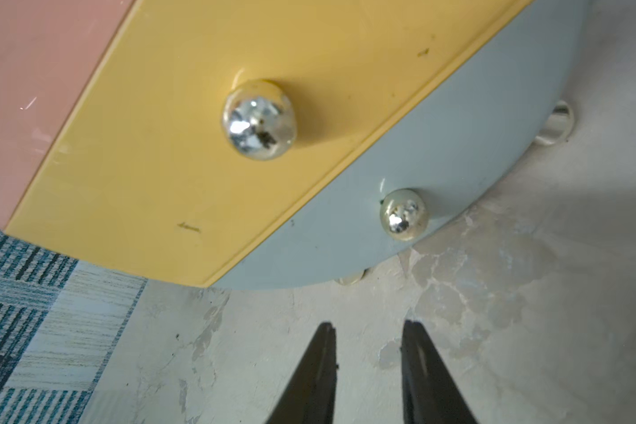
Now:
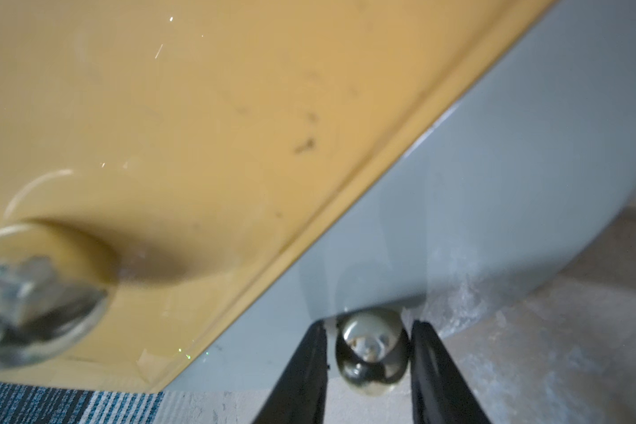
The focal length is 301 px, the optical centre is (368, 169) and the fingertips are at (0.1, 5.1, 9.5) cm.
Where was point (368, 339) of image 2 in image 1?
[404, 206]
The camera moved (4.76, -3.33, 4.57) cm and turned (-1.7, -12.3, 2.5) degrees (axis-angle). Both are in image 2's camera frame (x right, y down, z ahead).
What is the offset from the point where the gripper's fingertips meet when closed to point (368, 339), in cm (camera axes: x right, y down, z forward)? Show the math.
Same point in image 1: (404, 206)
Lens distortion: small
With the camera's turn undone = (404, 206) rotated by (1.7, 12.3, -2.5) degrees = (474, 195)
Shift in y = 195 − 339 = -144 px
Pixels from centre = 195 − 169 = 26 px
Depth = (focal length × move down − pixels from centre × move ahead) ÷ shift = (301 × (-3.33) − 26 × 4.57) ÷ (-144) = (-1002.33 − 118.82) ÷ (-144) = -1121.15 ÷ (-144) = 7.8 cm
Right of the camera ≈ 0.0 cm
Down from the camera ≈ 4.1 cm
From the fingertips = (right, down, depth) − fingertips = (0.0, 4.1, 7.8) − (0.1, 5.1, 9.5) = (-0.1, -1.0, -1.7) cm
Would closing now pinch that exact spot? maybe
